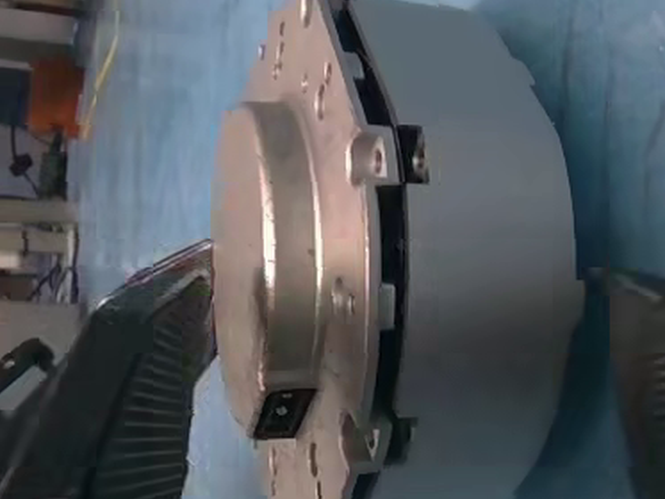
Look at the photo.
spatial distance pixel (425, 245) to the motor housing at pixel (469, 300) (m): 0.009
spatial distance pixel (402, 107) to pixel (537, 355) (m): 0.037
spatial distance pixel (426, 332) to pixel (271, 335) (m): 0.021
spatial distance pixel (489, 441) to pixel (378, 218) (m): 0.035
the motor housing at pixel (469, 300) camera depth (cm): 9.1
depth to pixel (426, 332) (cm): 8.9
